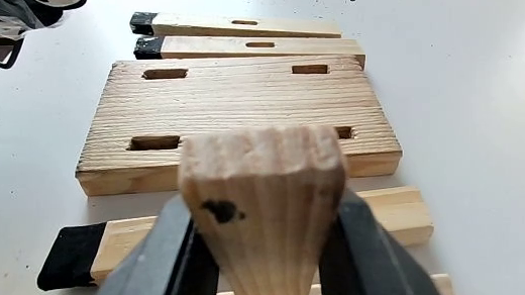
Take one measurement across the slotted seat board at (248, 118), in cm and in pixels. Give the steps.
Actual size ≈ 22.1 cm
Opposite edges: (90, 130), (381, 109)
Size in pixels = sqrt((381 - 90)^2 + (130 - 109)^2) = 292 px
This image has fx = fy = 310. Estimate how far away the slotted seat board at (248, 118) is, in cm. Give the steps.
Distance = focal length * actual size / size in pixels = 310 * 22.1 / 292 = 23.5 cm
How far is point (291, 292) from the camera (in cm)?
9.7
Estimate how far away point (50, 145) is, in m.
0.244
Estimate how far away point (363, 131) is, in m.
0.232
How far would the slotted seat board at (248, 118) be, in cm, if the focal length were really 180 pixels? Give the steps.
Distance = focal length * actual size / size in pixels = 180 * 22.1 / 292 = 13.6 cm
